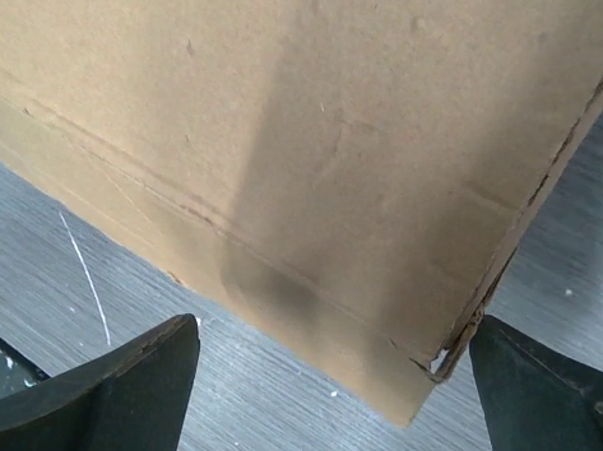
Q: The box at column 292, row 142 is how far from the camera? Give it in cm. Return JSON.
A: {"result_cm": 12.6}
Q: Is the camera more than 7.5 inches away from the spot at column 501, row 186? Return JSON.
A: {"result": false}
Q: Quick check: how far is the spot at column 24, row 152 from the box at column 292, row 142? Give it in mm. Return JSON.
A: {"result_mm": 128}
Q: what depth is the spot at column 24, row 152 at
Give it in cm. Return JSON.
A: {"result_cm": 20.0}
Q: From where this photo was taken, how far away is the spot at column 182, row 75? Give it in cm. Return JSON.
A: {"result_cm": 13.6}
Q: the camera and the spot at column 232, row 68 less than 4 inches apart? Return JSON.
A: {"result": false}
